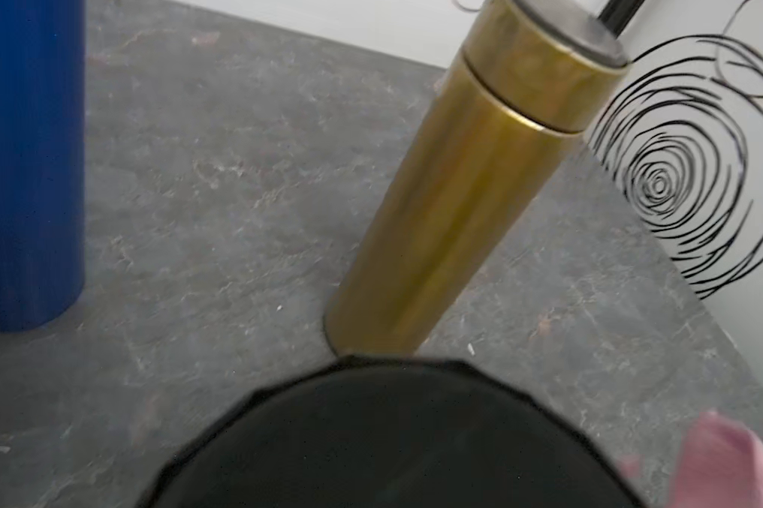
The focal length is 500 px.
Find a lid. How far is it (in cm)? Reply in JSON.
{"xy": [541, 52], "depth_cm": 18.4}
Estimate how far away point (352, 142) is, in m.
0.47
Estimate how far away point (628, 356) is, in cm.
44.5
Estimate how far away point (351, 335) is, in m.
0.31
